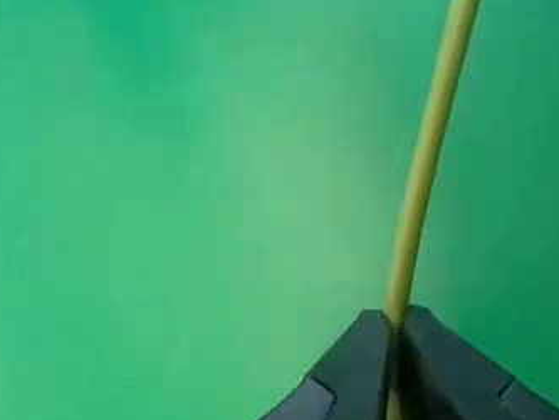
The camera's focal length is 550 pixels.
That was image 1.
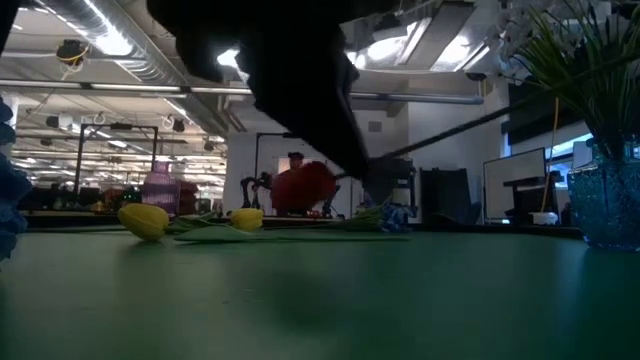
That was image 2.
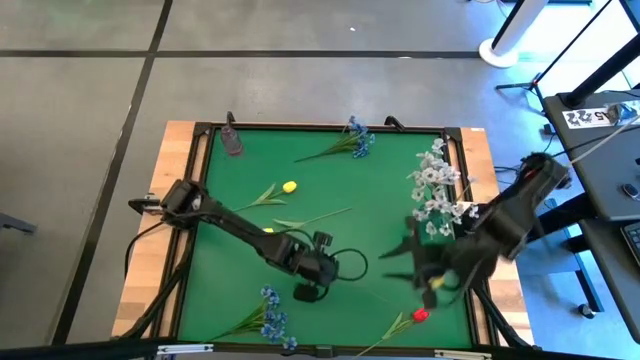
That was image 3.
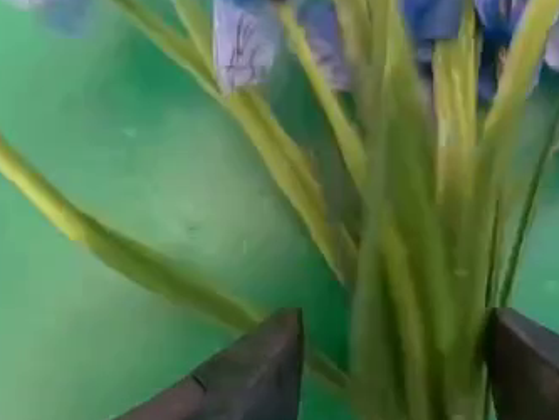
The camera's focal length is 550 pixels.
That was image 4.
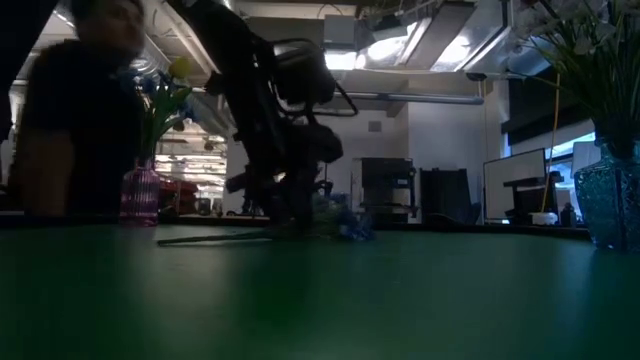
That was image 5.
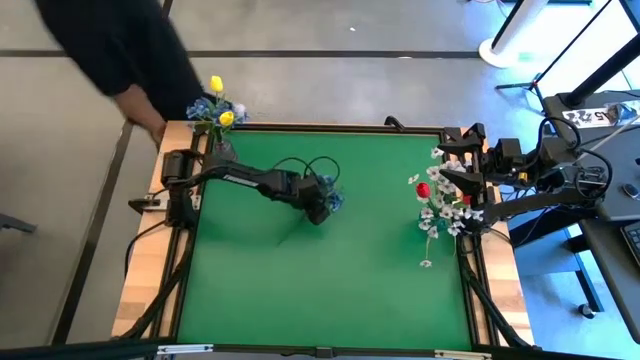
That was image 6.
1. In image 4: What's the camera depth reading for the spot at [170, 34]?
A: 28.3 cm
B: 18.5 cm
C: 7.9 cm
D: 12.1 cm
D: 12.1 cm
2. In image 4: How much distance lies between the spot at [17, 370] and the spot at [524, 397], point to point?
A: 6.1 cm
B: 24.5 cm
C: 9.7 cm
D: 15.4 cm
C: 9.7 cm
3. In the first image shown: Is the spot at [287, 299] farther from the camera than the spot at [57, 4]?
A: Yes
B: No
B: No
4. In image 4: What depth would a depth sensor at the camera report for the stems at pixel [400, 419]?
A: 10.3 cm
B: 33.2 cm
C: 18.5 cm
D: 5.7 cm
A: 10.3 cm
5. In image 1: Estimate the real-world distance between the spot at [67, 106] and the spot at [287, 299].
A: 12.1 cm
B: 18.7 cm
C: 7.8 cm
A: 12.1 cm
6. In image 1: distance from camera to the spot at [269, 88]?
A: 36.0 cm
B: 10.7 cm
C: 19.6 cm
C: 19.6 cm
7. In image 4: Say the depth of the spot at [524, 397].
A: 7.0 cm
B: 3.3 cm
A: 7.0 cm
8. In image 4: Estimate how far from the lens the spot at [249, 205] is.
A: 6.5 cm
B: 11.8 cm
B: 11.8 cm
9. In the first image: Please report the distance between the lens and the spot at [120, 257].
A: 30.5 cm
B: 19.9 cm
B: 19.9 cm
